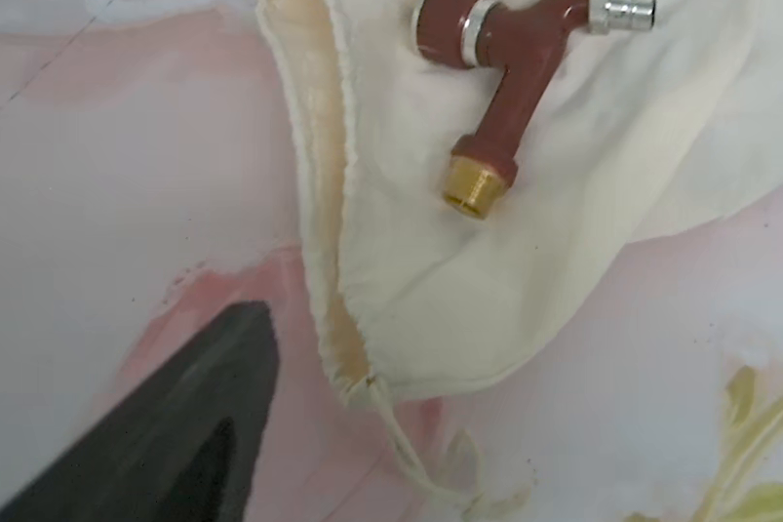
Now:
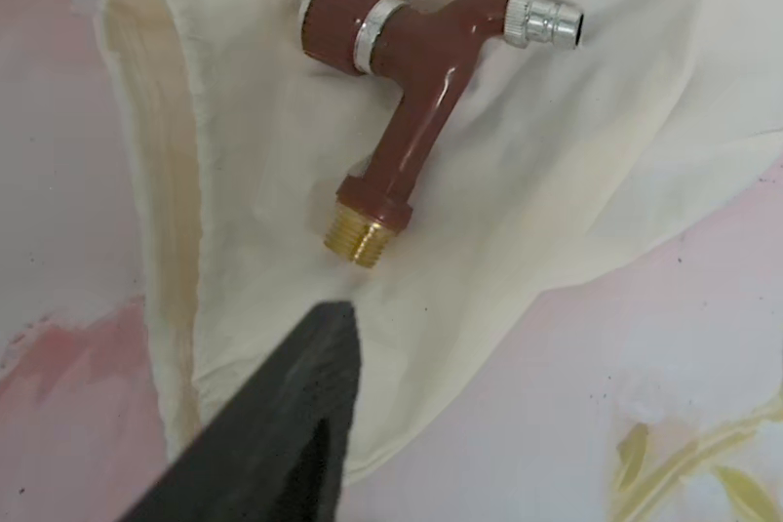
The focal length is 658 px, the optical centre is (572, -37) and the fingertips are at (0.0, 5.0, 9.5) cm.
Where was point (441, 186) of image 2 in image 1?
[541, 151]
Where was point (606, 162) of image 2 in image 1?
[685, 116]
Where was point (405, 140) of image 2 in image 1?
[508, 109]
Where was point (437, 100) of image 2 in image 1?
[533, 78]
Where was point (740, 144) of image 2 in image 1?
out of view
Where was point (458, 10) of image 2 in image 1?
[547, 4]
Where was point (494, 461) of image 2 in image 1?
[608, 392]
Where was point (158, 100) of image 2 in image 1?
[311, 61]
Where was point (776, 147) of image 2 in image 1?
out of view
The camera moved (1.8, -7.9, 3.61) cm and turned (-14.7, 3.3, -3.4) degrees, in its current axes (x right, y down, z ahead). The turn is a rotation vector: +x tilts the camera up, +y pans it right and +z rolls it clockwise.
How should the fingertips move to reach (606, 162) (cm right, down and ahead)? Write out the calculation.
Same point in image 1: (685, 116)
Lens distortion: small
Without the rotation = (685, 116) rotated by (14.7, -3.3, 3.4) degrees = (640, -51)
Parallax in y = -51 - 162 = -213 px
Pixels from centre = -51 - (-37) = -14 px
Depth = (focal length · move down - pixels from centre · move ahead) / parallax = (658 · (-7.9) - (-14) · 3.61) / (-213) = (-5198.2 - (-50.54)) / (-213) = -5147.66 / (-213) = 24.2 cm
Right of the camera ≈ 1.2 cm
Down from the camera ≈ 6.8 cm
From the fingertips = (right, down, depth) - fingertips = (1.2, 6.8, 24.2) - (0.0, 5.0, 9.5) = (1.2, 1.8, 14.7) cm
Between the fingers? no
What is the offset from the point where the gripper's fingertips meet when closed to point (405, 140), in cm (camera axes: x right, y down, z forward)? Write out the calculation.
Same point in image 1: (508, 109)
Lens distortion: small
Without the rotation = (508, 109) rotated by (14.7, -3.3, 3.4) degrees = (468, -67)
Parallax in y = -67 - 140 = -207 px
Pixels from centre = -67 - (-37) = -30 px
Depth = (focal length · move down - pixels from centre · move ahead) / parallax = (658 · (-7.9) - (-30) · 3.61) / (-207) = (-5198.2 - (-108.3)) / (-207) = -5089.9 / (-207) = 24.6 cm
Right of the camera ≈ -6.3 cm
Down from the camera ≈ 6.2 cm
From the fingertips = (right, down, depth) - fingertips = (-6.3, 6.2, 24.6) - (0.0, 5.0, 9.5) = (-6.3, 1.2, 15.1) cm
Between the fingers? no
